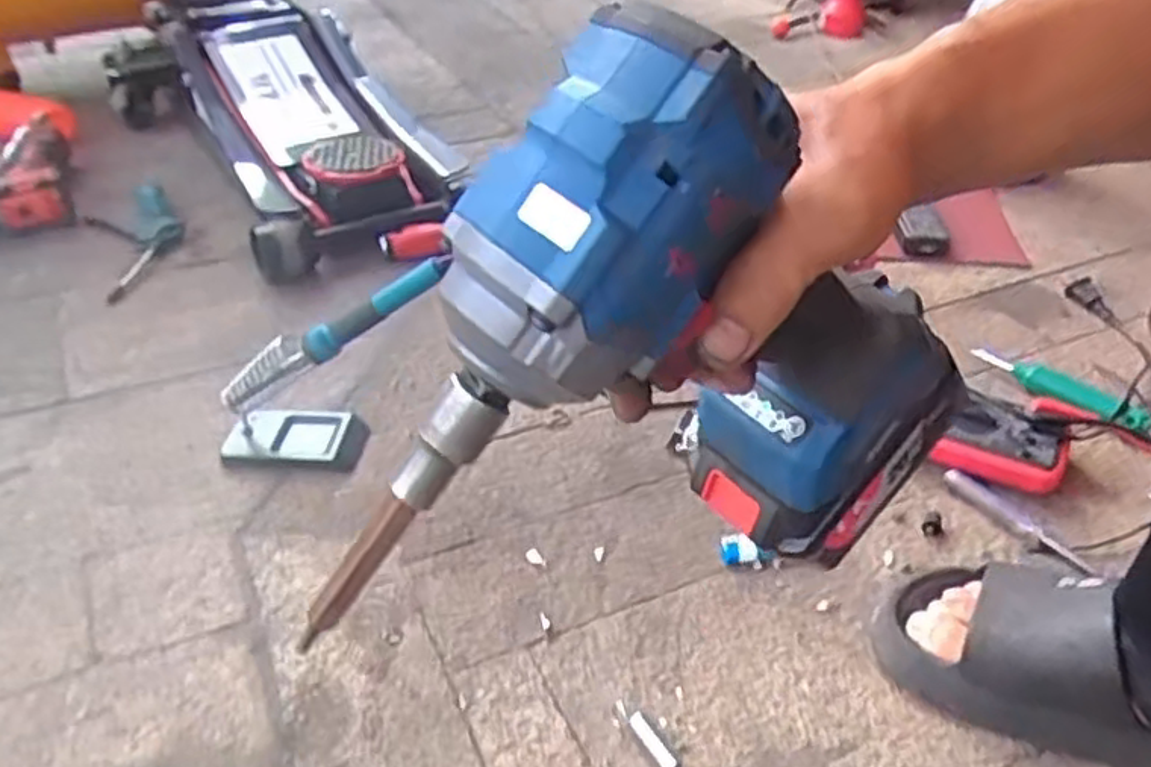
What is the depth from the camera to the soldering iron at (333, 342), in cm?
68.1
